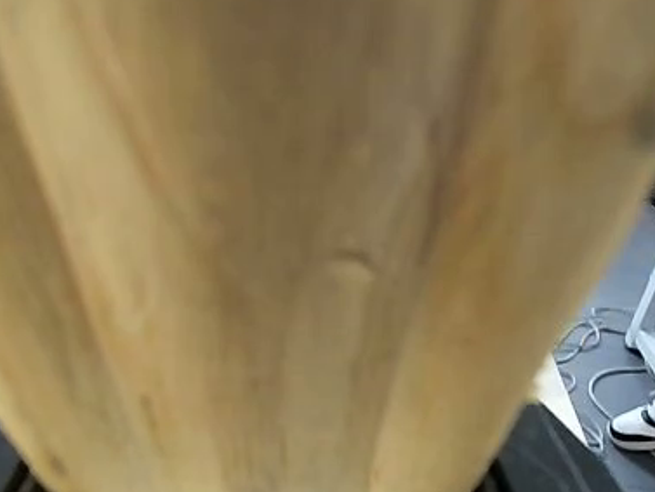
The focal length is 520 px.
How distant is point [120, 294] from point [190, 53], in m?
0.021 meters.

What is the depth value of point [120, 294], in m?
0.044 meters.

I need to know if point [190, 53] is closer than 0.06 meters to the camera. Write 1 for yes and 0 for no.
1

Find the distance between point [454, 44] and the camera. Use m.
0.038 meters.

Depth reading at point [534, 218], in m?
0.045 meters.

